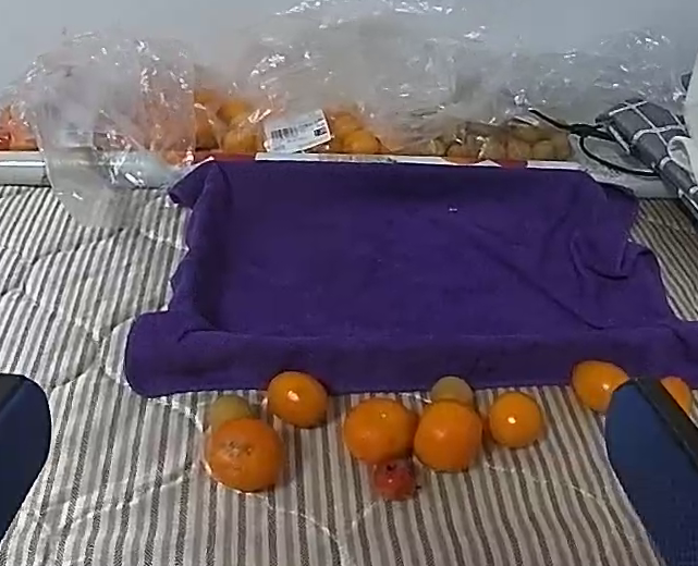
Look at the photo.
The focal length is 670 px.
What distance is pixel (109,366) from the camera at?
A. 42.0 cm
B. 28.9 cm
A.
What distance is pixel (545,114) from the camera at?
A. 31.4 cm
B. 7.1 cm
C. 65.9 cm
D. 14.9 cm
C.
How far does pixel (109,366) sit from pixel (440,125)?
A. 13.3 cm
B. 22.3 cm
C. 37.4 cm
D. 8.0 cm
C.
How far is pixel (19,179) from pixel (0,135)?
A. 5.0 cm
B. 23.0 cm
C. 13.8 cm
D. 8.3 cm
A.
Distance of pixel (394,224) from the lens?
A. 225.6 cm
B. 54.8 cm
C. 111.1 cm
B.
